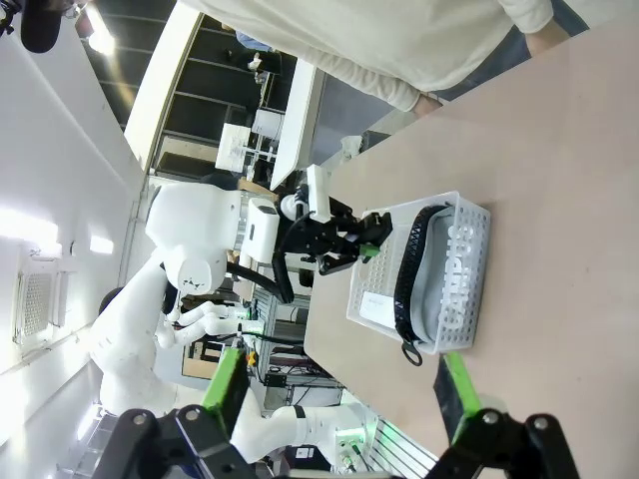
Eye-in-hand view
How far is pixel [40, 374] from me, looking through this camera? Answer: approx. 3.102 meters
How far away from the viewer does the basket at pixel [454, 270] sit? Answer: approx. 0.474 meters
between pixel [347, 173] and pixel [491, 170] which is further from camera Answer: pixel [347, 173]
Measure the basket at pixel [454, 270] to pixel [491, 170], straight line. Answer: approx. 0.177 meters
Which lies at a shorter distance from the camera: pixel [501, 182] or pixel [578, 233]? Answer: pixel [578, 233]
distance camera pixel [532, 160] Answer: approx. 0.420 meters
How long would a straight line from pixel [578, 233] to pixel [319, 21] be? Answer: approx. 0.481 meters
